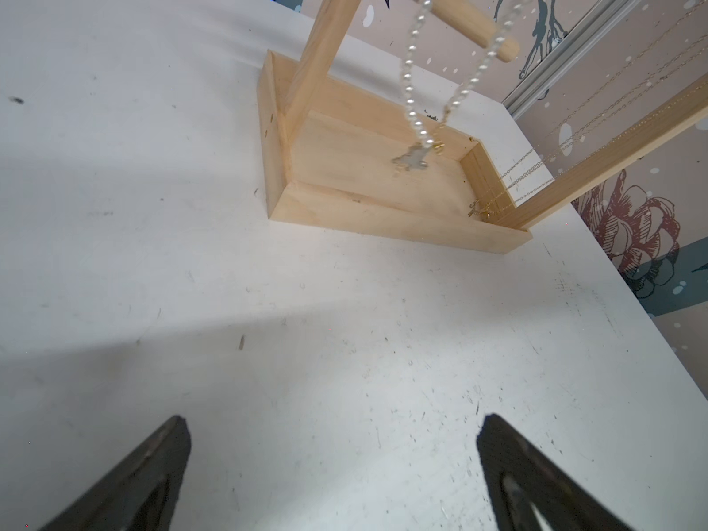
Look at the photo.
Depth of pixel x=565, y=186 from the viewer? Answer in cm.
Somewhere near 31.7 cm.
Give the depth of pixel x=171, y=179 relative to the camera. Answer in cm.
About 19.4 cm from the camera.
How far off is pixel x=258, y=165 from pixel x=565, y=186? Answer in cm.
About 30.2 cm.
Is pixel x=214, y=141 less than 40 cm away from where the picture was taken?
Yes.
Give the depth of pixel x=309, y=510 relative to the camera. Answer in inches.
6.0 in from the camera.
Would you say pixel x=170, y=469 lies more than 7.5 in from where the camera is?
No.
